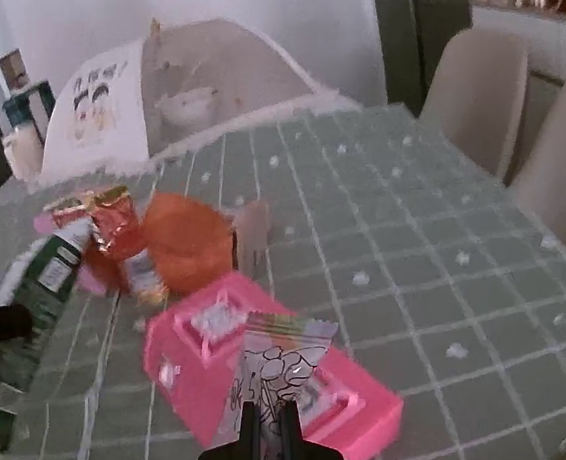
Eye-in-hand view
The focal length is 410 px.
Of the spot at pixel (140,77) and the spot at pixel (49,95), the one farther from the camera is the spot at pixel (49,95).
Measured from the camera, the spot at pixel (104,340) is 13.0in away.
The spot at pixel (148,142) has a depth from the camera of 26.9in.
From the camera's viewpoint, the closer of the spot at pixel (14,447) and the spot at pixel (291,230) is the spot at pixel (14,447).
